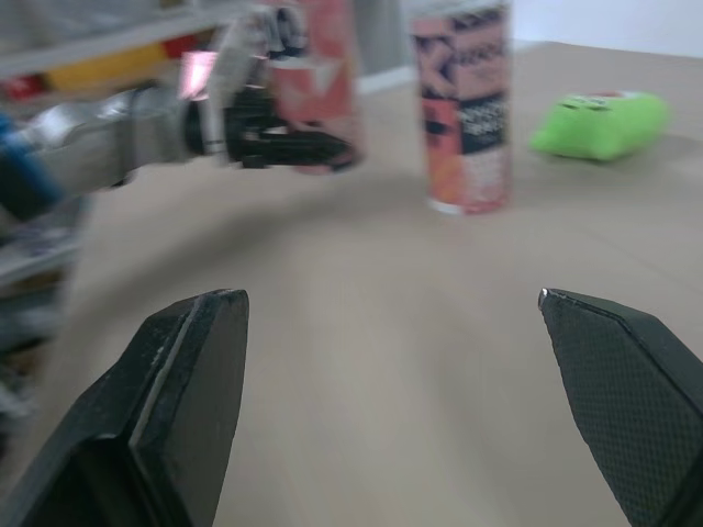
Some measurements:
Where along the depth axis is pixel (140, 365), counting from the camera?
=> 2.5 in
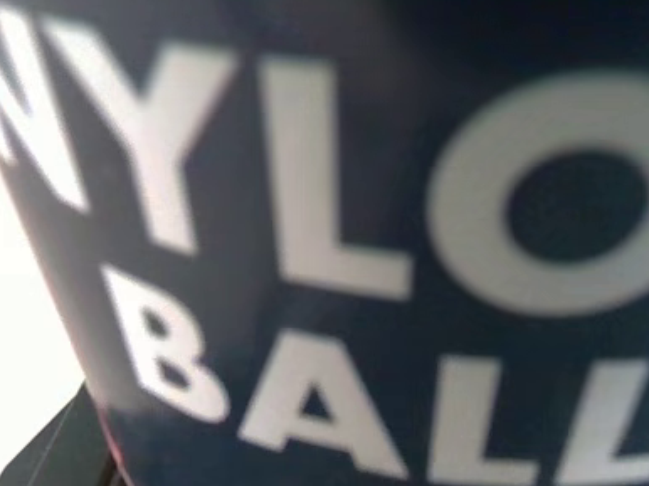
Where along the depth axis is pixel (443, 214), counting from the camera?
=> 1.5 in
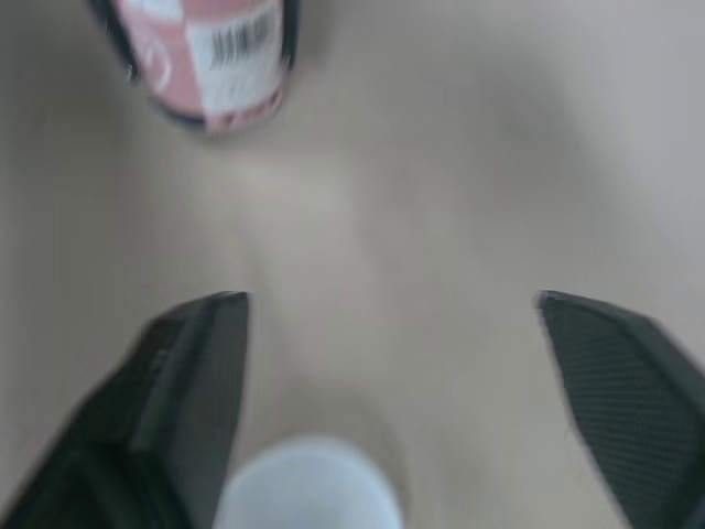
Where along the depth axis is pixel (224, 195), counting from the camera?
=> 6.7 in
